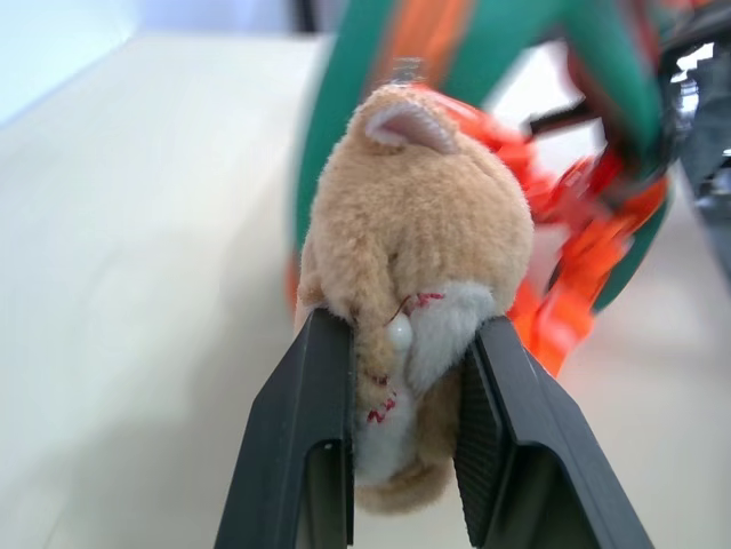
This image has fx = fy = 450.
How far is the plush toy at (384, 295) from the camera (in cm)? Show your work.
Physical size ≈ 3.4 cm
Endpoints: (301, 264), (477, 330)
Apparent size = √((477 - 301)² + (330 - 264)²) = 188 px
Distance from the camera = focal length · physical size / apparent size = 450 · 3.4 / 188 = 8.1 cm
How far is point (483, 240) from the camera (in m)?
0.076
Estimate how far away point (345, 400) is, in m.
0.062
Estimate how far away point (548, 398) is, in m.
0.065
